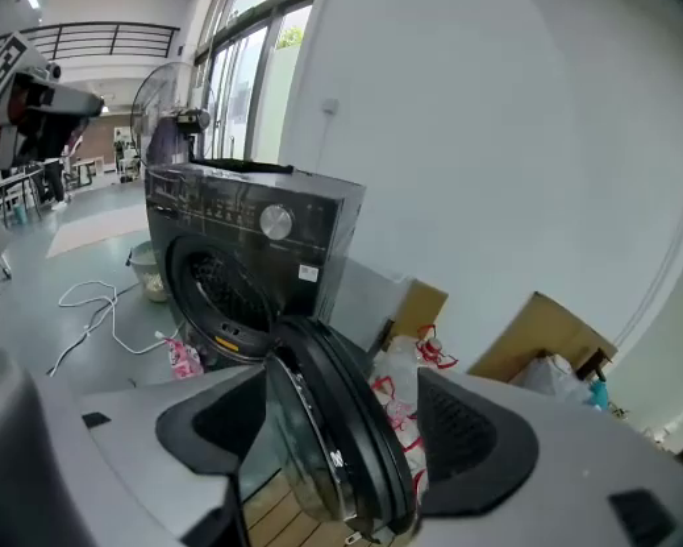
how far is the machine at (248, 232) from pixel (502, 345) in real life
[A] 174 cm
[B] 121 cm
[B]
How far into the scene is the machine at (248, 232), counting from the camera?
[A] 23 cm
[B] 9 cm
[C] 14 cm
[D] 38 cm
[D]
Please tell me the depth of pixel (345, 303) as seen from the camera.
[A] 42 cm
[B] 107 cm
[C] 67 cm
[B]
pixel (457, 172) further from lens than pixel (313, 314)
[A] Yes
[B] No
[A]
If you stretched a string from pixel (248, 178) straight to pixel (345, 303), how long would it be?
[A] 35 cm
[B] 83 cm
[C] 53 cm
[B]
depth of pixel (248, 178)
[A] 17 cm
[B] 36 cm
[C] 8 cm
[B]
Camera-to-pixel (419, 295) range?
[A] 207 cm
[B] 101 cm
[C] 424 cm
[B]
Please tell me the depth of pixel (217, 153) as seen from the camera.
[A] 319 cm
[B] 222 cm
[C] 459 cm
[B]
